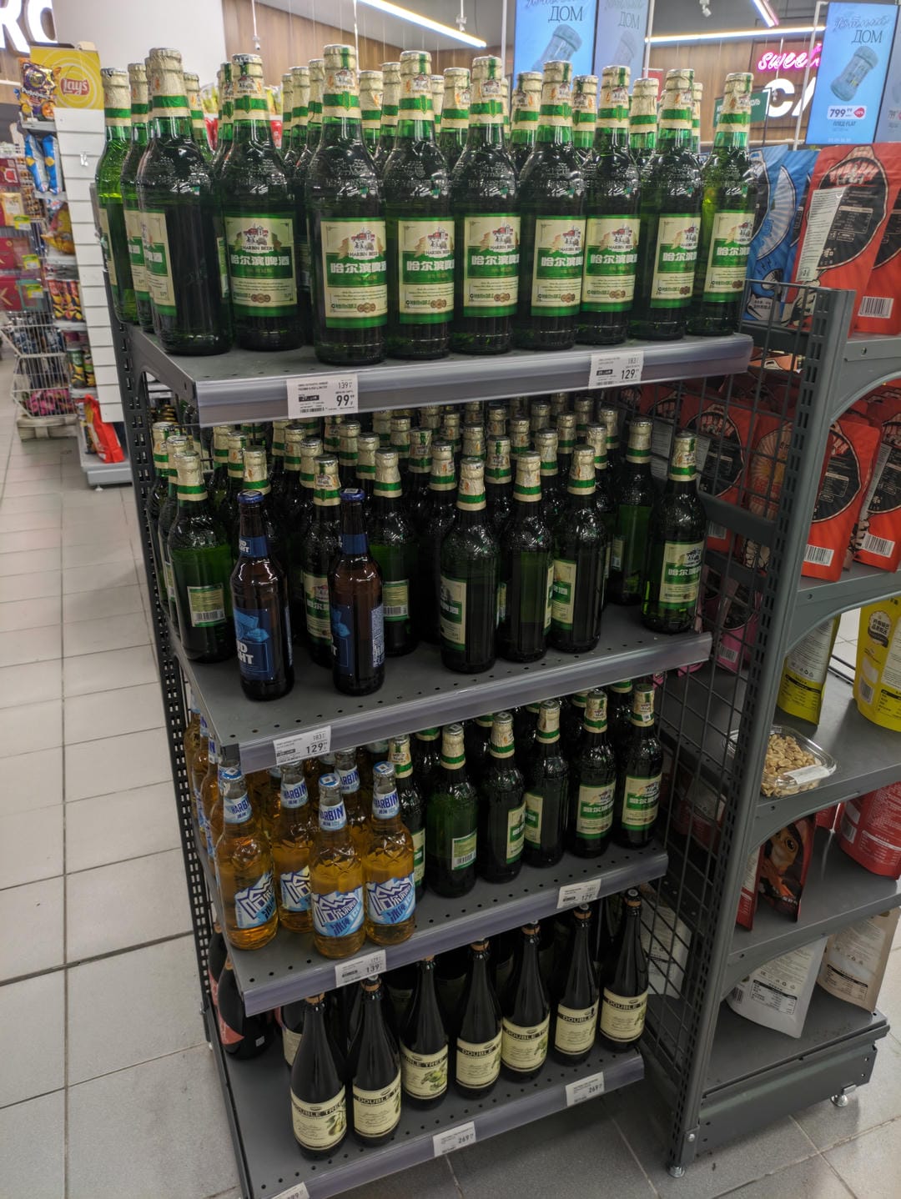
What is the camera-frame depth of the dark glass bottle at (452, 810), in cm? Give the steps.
Edges: (452, 724), (452, 898)
True span across the view ≈ 24.7 cm
Span in pixels = 898 − 724 = 174 px
Focal length ≈ 870 px
Depth = focal length × true span ÷ span in pixels = 870 × 24.7 ÷ 174 = 123.5 cm
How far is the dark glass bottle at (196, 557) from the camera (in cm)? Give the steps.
Edges: (186, 450), (214, 662)
True span across the view ≈ 27.2 cm
Span in pixels = √((214 − 186)² + (662 − 450)²) = 214 px
Depth = focal length × true span ÷ span in pixels = 870 × 27.2 ÷ 214 = 110.6 cm
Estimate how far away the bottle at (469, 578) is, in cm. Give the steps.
Edges: (469, 457), (469, 674)
True span across the view ≈ 27.4 cm
Span in pixels = 674 − 457 = 217 px
Depth = focal length × true span ÷ span in pixels = 870 × 27.4 ÷ 217 = 109.9 cm
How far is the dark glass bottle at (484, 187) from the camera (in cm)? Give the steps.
Edges: (486, 56), (484, 355)
True span across the view ≈ 30.5 cm
Span in pixels = √((486 − 484)² + (355 − 56)²) = 299 px
Depth = focal length × true span ÷ span in pixels = 870 × 30.5 ÷ 299 = 88.7 cm
